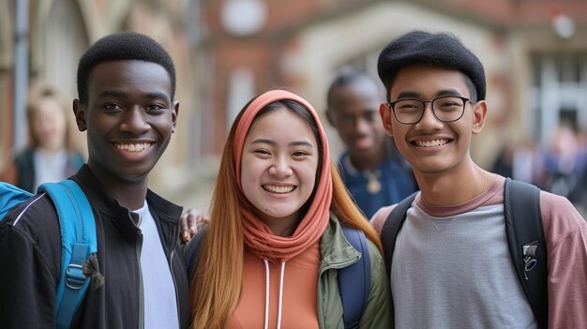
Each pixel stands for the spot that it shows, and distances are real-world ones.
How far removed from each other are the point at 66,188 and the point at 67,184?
4 centimetres

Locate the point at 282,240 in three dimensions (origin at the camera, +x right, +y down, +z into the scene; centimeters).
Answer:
(-4, 29, 286)

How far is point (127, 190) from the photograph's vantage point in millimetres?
2582

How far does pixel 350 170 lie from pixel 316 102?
15041 mm

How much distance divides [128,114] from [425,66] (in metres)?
1.07

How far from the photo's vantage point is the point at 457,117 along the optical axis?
2684 millimetres

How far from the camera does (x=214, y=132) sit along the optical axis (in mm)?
20875

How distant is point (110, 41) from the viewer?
2555 mm

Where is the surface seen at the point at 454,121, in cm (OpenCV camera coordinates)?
(58, -16, 269)

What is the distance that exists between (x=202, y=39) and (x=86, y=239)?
18.6 meters

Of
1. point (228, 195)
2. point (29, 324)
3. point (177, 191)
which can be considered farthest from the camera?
point (177, 191)

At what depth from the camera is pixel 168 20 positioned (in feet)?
51.6

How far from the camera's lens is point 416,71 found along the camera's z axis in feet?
8.88

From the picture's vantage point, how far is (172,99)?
266cm

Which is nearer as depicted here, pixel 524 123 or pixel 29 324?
pixel 29 324

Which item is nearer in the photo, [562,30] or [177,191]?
[177,191]

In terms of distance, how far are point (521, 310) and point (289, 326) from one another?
83cm

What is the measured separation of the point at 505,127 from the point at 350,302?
18.0m

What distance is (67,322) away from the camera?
221 cm

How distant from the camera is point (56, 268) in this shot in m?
2.17

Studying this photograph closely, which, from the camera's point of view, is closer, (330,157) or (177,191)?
(330,157)

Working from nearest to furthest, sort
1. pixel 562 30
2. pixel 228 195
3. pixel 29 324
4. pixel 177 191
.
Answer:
pixel 29 324
pixel 228 195
pixel 177 191
pixel 562 30

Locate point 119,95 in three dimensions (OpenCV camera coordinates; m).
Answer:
(-0.58, -0.23, 2.48)
